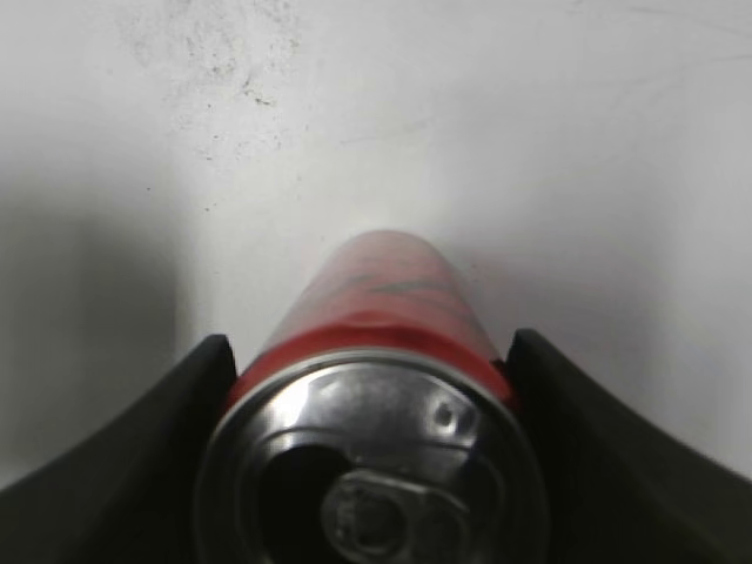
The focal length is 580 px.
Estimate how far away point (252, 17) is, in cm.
20.6
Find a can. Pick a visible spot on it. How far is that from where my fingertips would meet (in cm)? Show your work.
Where the fingertips would meet: at (372, 381), depth ~ 12.1 cm
Can: at (369, 445), depth ~ 8.7 cm
Ahead = object depth - fingertip depth = 8.7 - 12.1 = -3.4 cm
Right of the fingertips ~ 0.0 cm
Down from the fingertips ~ 0.2 cm
Straight-line distance = sqrt(ahead**2 + right**2 + down**2) = sqrt((-3.4)**2 + 0.0**2 + 0.2**2) = 3.4 cm
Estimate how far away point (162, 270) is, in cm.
22.1
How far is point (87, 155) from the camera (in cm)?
21.5
